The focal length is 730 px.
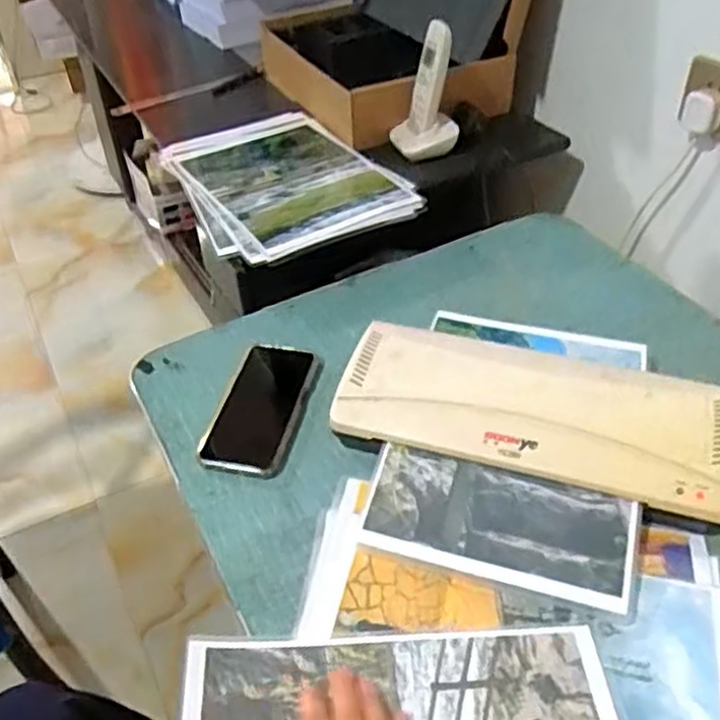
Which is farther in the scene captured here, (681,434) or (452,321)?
(452,321)

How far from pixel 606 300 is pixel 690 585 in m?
0.353

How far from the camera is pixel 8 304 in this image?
169.0 cm

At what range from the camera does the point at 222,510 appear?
0.639 m

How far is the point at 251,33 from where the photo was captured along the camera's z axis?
1.393 metres

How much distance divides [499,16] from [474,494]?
72.7cm

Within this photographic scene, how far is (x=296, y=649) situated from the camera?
536 millimetres

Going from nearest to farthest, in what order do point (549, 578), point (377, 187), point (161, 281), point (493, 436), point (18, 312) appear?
1. point (549, 578)
2. point (493, 436)
3. point (377, 187)
4. point (18, 312)
5. point (161, 281)

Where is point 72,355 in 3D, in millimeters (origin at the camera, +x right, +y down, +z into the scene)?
(-614, -8, 1539)

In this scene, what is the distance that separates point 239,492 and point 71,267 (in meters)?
1.363

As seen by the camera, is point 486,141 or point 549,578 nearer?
point 549,578

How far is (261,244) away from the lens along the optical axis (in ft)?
2.765

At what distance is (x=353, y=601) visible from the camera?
565 mm

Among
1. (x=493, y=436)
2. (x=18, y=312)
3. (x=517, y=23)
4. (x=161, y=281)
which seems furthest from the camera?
(x=161, y=281)

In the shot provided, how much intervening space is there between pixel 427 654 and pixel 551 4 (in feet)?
2.986

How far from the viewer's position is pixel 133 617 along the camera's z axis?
104.8cm

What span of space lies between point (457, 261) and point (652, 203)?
30.5 cm

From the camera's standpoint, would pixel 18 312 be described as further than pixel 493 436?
Yes

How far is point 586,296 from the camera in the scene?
2.780 feet

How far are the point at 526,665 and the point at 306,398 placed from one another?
12.87 inches

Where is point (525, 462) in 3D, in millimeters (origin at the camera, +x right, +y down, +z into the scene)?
(139, 87, 621)

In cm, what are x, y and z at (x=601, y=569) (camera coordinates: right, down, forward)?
(18.7, 16.2, 57.2)

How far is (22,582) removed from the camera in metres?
1.102
